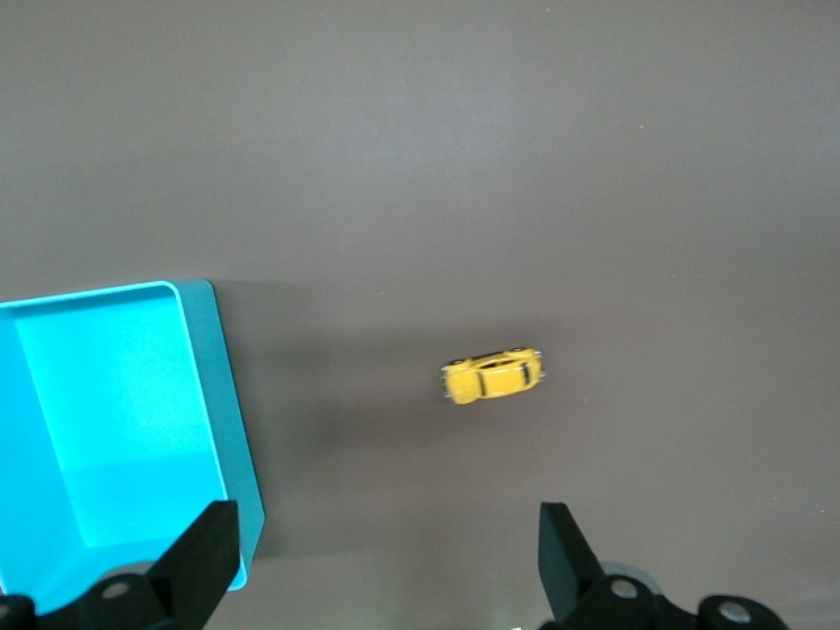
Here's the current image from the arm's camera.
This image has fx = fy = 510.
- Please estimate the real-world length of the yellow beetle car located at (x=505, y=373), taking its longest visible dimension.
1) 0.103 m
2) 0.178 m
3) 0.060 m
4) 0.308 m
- 1
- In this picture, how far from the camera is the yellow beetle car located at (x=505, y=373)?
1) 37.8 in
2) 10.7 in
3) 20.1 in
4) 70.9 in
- 3
